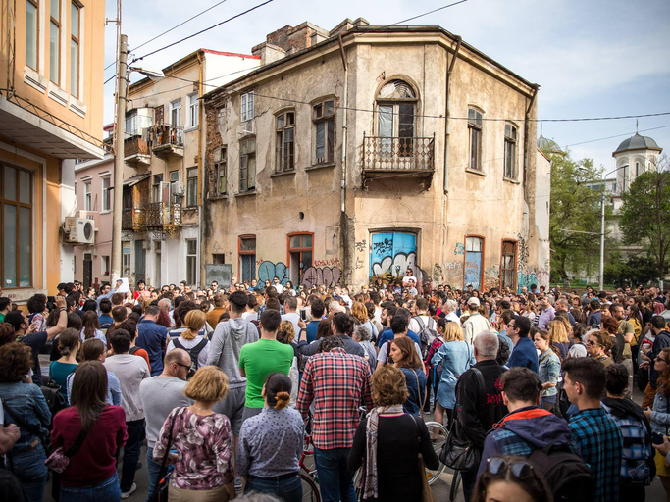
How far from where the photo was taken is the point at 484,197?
1919 centimetres

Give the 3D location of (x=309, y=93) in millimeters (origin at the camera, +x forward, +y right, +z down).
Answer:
(19141, -1025, -6302)

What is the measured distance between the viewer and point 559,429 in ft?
9.38

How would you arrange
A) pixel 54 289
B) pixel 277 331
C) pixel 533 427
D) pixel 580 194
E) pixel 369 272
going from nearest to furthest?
pixel 533 427 → pixel 277 331 → pixel 54 289 → pixel 369 272 → pixel 580 194

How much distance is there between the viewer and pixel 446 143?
1750 cm

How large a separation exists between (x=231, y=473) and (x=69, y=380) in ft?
6.27

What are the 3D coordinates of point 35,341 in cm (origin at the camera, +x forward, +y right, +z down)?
(548, -346, 105)

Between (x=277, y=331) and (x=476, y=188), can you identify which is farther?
(x=476, y=188)

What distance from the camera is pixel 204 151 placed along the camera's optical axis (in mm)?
24526

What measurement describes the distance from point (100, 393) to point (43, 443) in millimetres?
1036

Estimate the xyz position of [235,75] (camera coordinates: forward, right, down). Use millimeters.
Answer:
(24305, -5053, -8923)

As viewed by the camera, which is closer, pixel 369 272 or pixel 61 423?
pixel 61 423

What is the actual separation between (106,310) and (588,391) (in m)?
7.10

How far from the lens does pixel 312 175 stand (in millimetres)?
18940

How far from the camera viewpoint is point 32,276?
38.6 ft

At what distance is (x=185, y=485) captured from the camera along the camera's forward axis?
3357mm

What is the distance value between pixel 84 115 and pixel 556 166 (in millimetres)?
40076

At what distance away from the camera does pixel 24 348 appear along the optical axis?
3.80 m

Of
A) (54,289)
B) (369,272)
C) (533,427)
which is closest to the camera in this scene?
(533,427)

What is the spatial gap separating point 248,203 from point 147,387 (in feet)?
59.8

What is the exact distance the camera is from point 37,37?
10309 millimetres

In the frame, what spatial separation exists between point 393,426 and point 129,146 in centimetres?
2801
